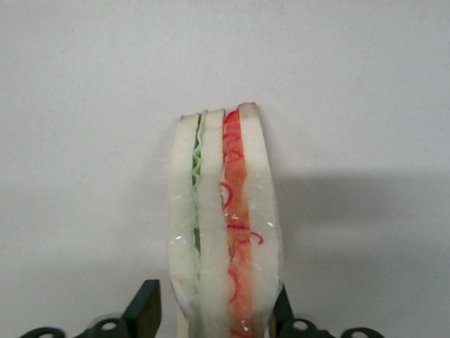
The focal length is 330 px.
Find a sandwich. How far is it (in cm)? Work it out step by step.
Position in the image: (225, 246)
Opposite edges: (167, 245), (282, 245)
Size in pixels = 282 - 167 = 115 px
True size ≈ 4.7 cm
Depth = focal length × true size / size in pixels = 330 × 4.7 / 115 = 13.5 cm
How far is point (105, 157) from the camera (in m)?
0.205
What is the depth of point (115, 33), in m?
0.191
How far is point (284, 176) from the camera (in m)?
0.203
